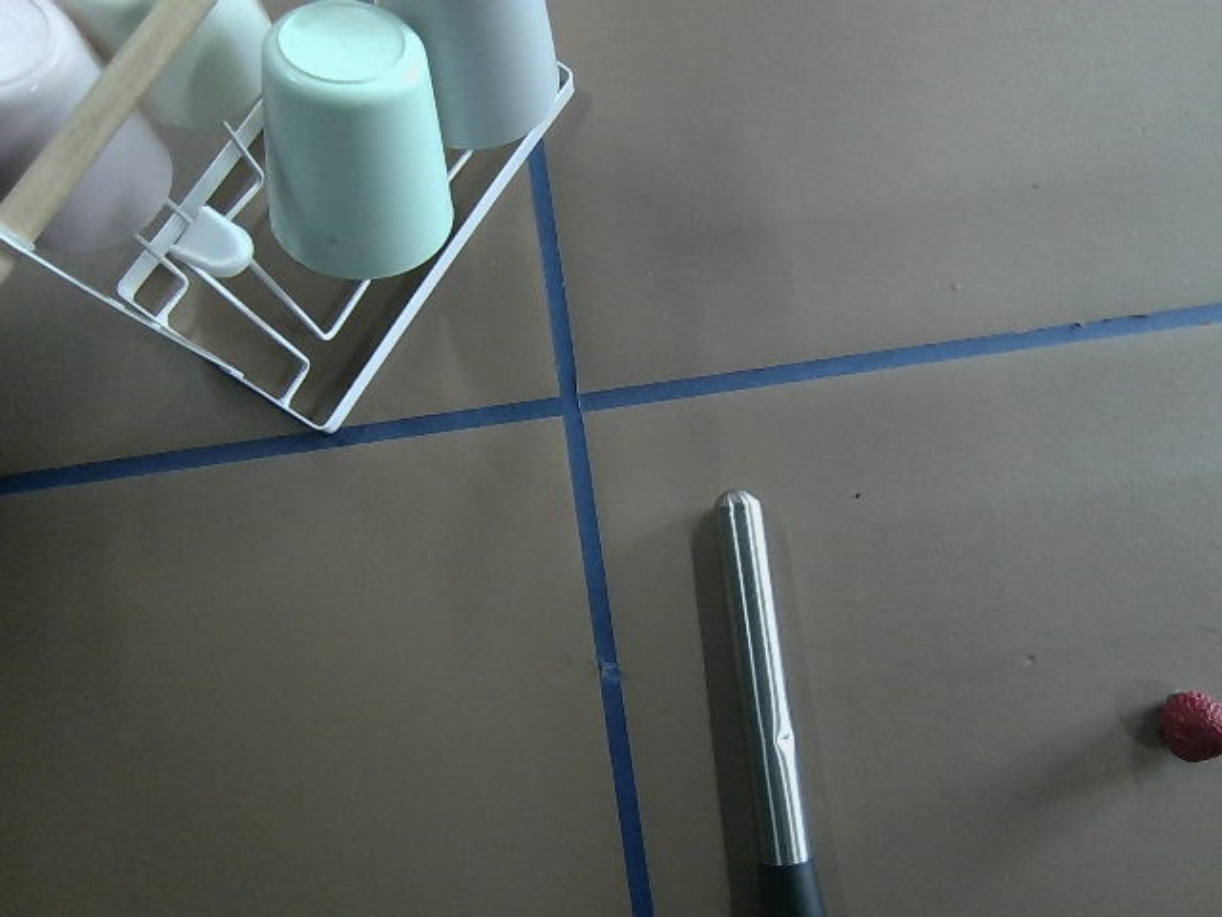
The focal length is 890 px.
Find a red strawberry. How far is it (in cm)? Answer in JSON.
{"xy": [1190, 717], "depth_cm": 40.8}
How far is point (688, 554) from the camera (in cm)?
44.0
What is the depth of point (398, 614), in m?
0.436
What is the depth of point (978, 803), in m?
0.425
